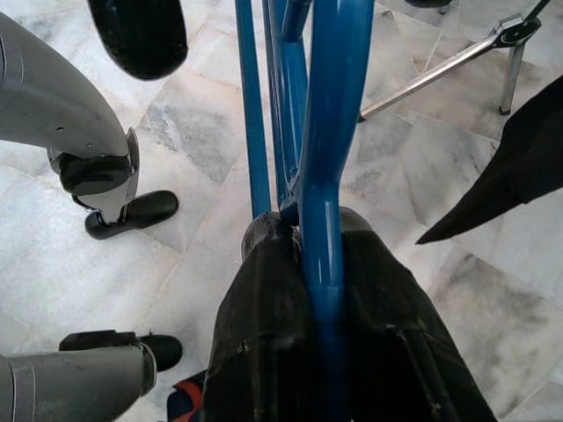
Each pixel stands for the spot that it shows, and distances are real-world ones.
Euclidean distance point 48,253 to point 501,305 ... 1.031 m.
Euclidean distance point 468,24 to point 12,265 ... 1.337 m.
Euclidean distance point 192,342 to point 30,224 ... 0.417 m.
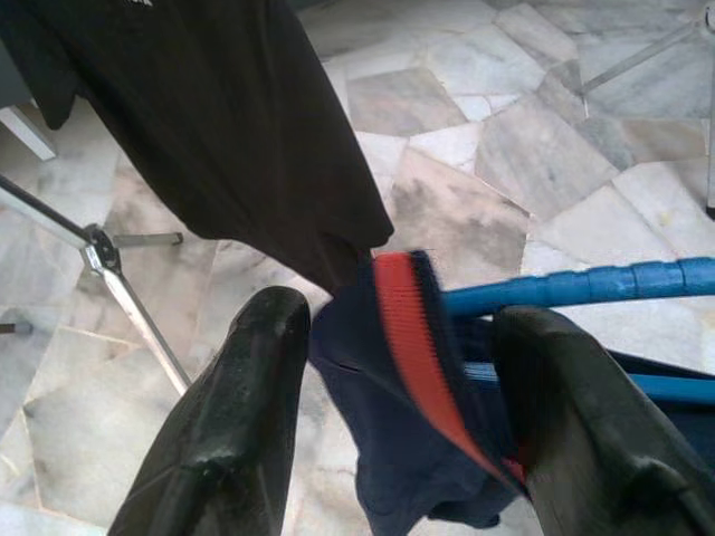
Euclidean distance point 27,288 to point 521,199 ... 1.141 m.
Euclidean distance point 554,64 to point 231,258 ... 0.996 m.
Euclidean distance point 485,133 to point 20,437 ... 1.189 m.
